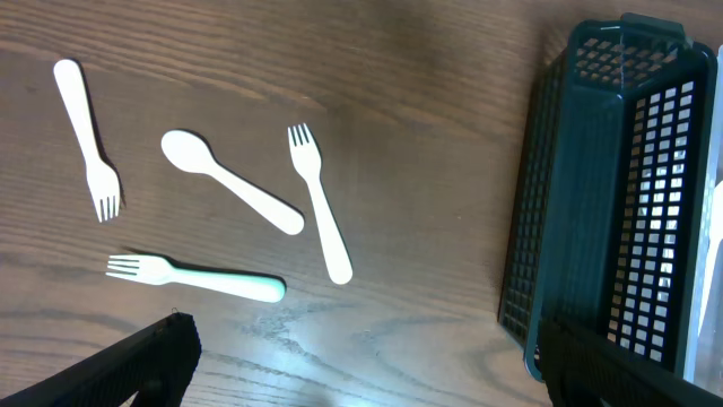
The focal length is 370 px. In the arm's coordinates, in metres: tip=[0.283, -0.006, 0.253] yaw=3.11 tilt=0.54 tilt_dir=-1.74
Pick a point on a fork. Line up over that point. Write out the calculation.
Fork: pixel (102, 175)
Spot straight below the gripper: (340, 260)
Offset right in the picture ≈ -0.227 m
Offset up in the picture ≈ 0.078 m
Picture right, in the arm's axes = (cos(yaw), sin(yaw)) = (cos(3.11), sin(3.11)) = (-1.000, 0.032)
Picture up, in the arm's axes = (-sin(yaw), cos(yaw)) = (-0.032, -1.000)
Move = offset right × picture right + offset up × picture up = -0.227 × (-1.000, 0.032) + 0.078 × (-0.032, -1.000) = (0.225, -0.085) m
Target = tip + move = (0.283, -0.006) + (0.225, -0.085) = (0.508, -0.091) m
Length of the move = √(0.225² + (-0.085)²) = 0.241 m
Lined up to begin with (within 0.02 m)? 0.241 ≥ 0.02, so no
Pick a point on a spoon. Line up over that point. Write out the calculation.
Spoon: pixel (186, 150)
Spot straight below the gripper: (340, 260)
Offset right in the picture ≈ -0.149 m
Offset up in the picture ≈ 0.103 m
Picture right, in the arm's axes = (cos(yaw), sin(yaw)) = (cos(3.11), sin(3.11)) = (-1.000, 0.032)
Picture up, in the arm's axes = (-sin(yaw), cos(yaw)) = (-0.032, -1.000)
Move = offset right × picture right + offset up × picture up = -0.149 × (-1.000, 0.032) + 0.103 × (-0.032, -1.000) = (0.146, -0.108) m
Target = tip + move = (0.283, -0.006) + (0.146, -0.108) = (0.429, -0.114) m
Length of the move = √(0.146² + (-0.108)²) = 0.182 m
Lined up to begin with (within 0.02 m)? 0.182 ≥ 0.02, so no
